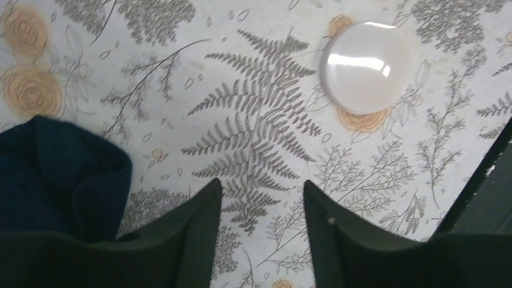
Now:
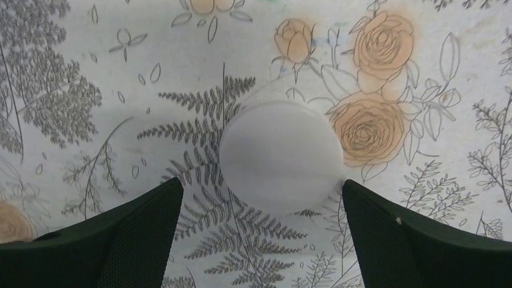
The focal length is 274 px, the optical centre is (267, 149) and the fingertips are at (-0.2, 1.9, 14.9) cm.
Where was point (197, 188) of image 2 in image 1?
[232, 112]
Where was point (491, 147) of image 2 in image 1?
[431, 141]
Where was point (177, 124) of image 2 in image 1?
[241, 56]
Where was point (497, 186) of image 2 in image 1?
[429, 171]
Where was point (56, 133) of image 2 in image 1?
[140, 30]
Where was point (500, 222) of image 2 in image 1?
[425, 199]
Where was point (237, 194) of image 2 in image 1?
[261, 127]
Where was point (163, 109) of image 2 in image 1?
[236, 42]
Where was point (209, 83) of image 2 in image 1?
[277, 36]
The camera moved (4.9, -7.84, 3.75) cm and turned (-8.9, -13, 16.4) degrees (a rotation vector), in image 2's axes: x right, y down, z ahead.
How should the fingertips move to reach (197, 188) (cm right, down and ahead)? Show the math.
In image 1: (232, 112)
Lens distortion: small
Corrected for the turn = (232, 112) rotated by (8.9, 13, -16.4) degrees = (278, 71)
Disparity in y = 71 - 188 = -117 px
Pixels from centre = 71 - 149 = -78 px
Depth = (focal length * move down - pixels from centre * move ahead) / disparity = (274 * (-7.84) - (-78) * 3.75) / (-117) = (-2148.16 - (-292.5)) / (-117) = -1855.66 / (-117) = 15.9 cm
Right of the camera = (x - centre x) * depth / focal length = (197 - 267) * 15.9 / 274 = -4.1 cm
Down from the camera = (y - centre y) * depth / focal length = (188 - 149) * 15.9 / 274 = 2.3 cm
From the fingertips = (right, down, depth) - fingertips = (-4.1, 2.3, 15.9) - (-0.2, 1.9, 14.9) = (-3.9, 0.4, 1.0) cm
Is that point where the fingertips would close? maybe
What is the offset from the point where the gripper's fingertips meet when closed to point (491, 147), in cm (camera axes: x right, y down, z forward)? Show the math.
In image 1: (431, 141)
Lens distortion: small
Corrected for the turn = (431, 141) rotated by (8.9, 13, -16.4) degrees = (519, 25)
Disparity in y = 25 - 147 = -122 px
Pixels from centre = 25 - 149 = -124 px
Depth = (focal length * move down - pixels from centre * move ahead) / disparity = (274 * (-7.84) - (-124) * 3.75) / (-122) = (-2148.16 - (-465)) / (-122) = -1683.16 / (-122) = 13.8 cm
Right of the camera = (x - centre x) * depth / focal length = (491 - 267) * 13.8 / 274 = 11.3 cm
Down from the camera = (y - centre y) * depth / focal length = (147 - 149) * 13.8 / 274 = -0.1 cm
From the fingertips = (right, down, depth) - fingertips = (11.3, -0.1, 13.8) - (-0.2, 1.9, 14.9) = (11.5, -2.0, -1.1) cm
Is that point where the fingertips would close? no
